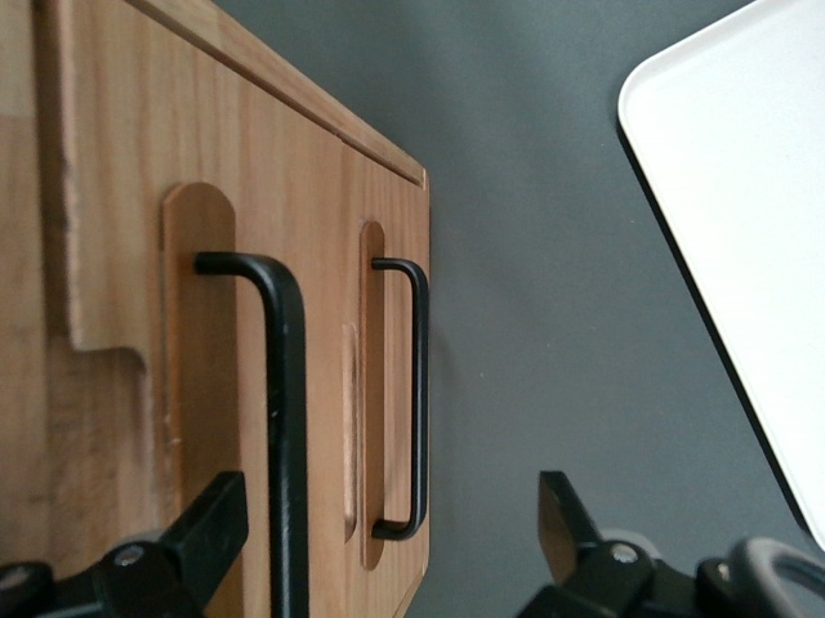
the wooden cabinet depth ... 126 millimeters.
